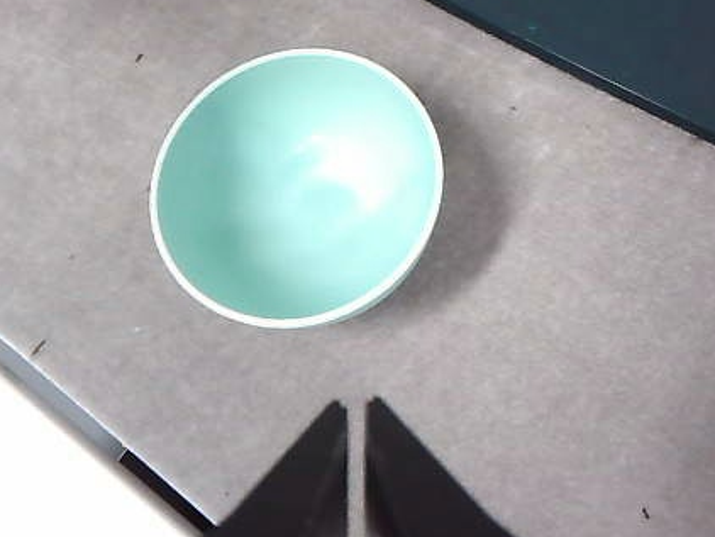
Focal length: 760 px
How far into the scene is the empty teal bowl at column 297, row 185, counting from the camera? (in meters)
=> 0.360 meters
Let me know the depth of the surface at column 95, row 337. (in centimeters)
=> 36.2 centimeters
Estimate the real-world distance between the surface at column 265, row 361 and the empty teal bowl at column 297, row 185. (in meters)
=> 0.084 meters
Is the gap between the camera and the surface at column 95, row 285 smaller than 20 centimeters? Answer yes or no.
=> no
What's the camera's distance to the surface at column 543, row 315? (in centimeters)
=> 32.5 centimeters
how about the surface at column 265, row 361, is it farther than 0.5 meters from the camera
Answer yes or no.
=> no
